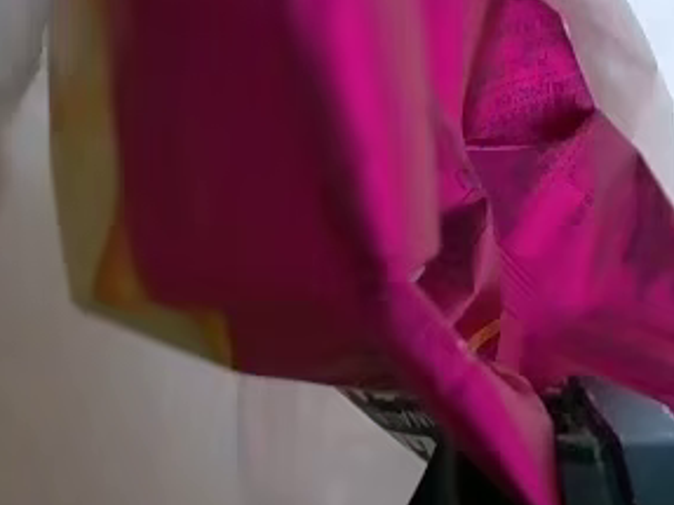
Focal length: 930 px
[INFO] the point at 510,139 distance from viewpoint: 11.3 cm.
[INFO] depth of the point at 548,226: 11.6 cm.
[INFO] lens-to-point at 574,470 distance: 6.6 cm.
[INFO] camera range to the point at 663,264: 12.0 cm.
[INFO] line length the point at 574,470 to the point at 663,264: 6.2 cm.
